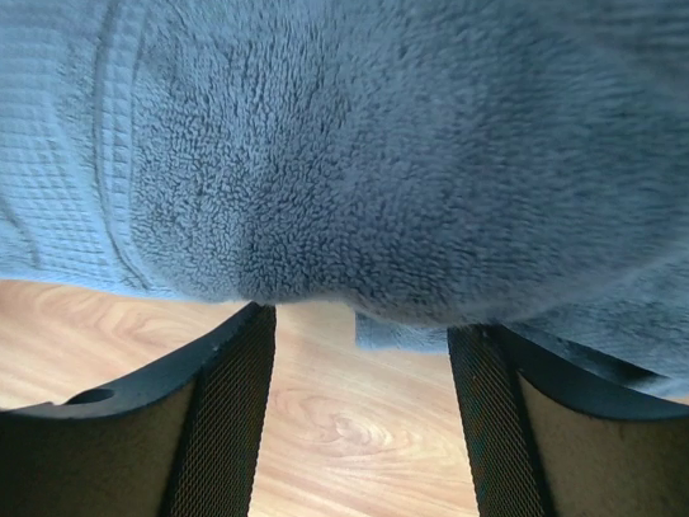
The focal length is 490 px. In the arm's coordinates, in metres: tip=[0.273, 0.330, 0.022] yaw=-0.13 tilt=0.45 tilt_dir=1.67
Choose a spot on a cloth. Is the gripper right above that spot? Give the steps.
Cloth: at (437, 135)
Where the gripper would land: (361, 311)
Error right in the image ≈ 0.019 m
Error up in the image ≈ 0.058 m
Image right, in the arm's axes = (cos(yaw), sin(yaw)) = (cos(-0.13), sin(-0.13)) = (0.992, -0.130)
Image up, in the arm's axes = (-sin(yaw), cos(yaw)) = (0.130, 0.992)
Move = error right × image right + error up × image up = 0.019 × (0.992, -0.130) + 0.058 × (0.130, 0.992) = (0.026, 0.055) m
New position = tip + move = (0.273, 0.330) + (0.026, 0.055) = (0.299, 0.385) m
Distance to move = √(0.026² + 0.055²) = 0.061 m
Lined up (within 0.02 m)? 0.061 ≥ 0.02, so no
